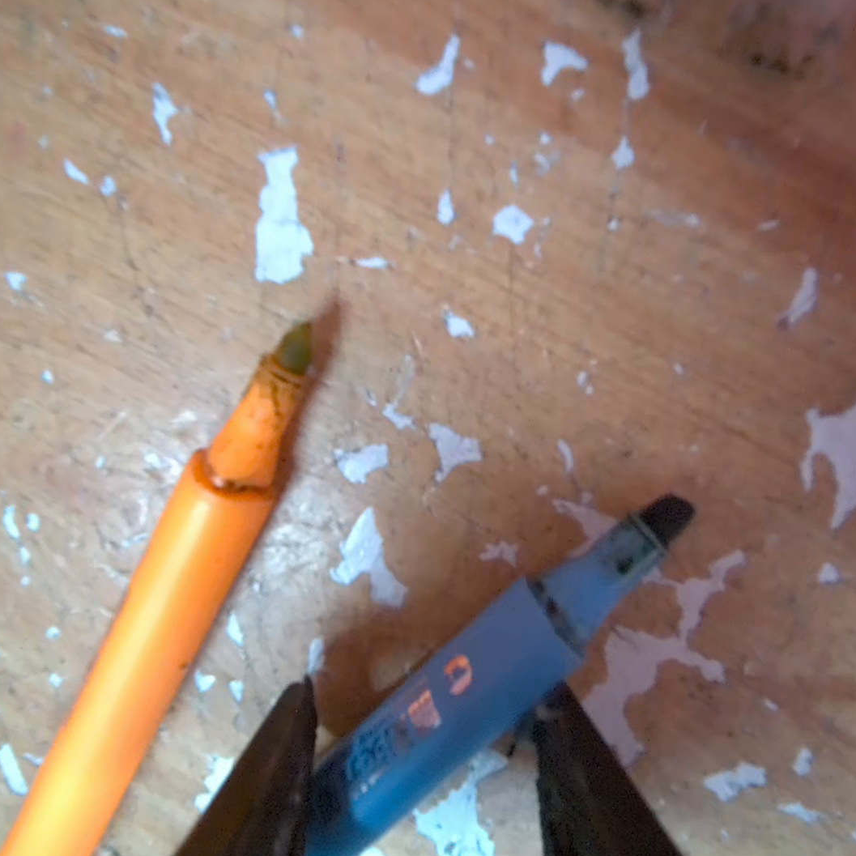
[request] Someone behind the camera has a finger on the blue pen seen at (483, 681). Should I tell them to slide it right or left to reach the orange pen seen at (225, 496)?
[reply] left
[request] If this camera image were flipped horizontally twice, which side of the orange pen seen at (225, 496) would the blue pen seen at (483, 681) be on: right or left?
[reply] right
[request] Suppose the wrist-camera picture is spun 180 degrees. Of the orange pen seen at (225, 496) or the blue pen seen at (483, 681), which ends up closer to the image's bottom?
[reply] the orange pen
